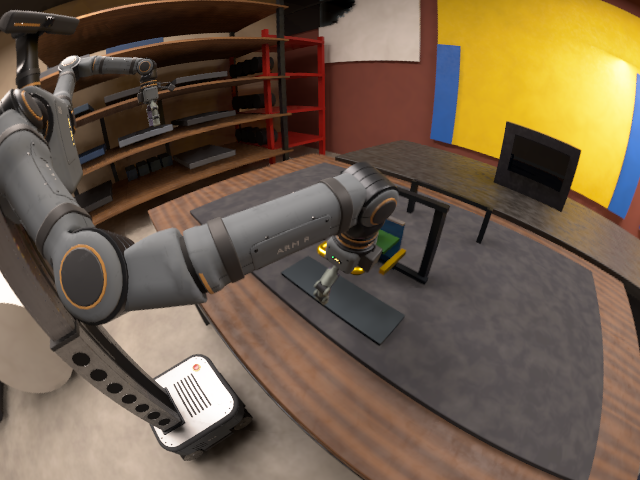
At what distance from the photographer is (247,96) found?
365.4 cm

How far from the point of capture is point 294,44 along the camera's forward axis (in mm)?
3474

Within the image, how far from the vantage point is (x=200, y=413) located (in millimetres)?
820

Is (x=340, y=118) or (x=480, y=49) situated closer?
(x=480, y=49)

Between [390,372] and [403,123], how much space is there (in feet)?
13.324

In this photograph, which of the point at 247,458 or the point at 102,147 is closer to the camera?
the point at 247,458

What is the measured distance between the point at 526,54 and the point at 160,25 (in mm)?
4954

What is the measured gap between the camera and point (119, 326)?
1411 mm

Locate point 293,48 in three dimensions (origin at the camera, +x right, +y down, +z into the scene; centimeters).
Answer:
(-52.1, -376.6, 385.6)

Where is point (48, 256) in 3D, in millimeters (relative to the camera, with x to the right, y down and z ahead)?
(-262, 16, 135)

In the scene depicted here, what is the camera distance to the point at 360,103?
400.0cm

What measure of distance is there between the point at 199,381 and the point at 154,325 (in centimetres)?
82.6

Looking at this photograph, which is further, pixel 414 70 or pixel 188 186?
pixel 188 186

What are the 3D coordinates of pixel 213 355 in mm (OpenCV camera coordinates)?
(-661, 717, 1331)

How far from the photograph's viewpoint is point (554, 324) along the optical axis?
43.9 cm

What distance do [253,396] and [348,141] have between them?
178.77 inches

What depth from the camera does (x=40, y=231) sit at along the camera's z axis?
0.424ft

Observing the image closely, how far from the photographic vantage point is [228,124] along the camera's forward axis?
285.5cm

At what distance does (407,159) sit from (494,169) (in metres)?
0.745

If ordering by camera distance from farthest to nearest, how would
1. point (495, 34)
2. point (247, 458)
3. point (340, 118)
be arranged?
point (340, 118) > point (495, 34) > point (247, 458)

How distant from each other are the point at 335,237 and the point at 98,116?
3.767 m

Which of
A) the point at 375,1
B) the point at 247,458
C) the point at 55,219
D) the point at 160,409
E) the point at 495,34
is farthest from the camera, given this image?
the point at 375,1

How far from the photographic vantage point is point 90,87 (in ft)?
7.584
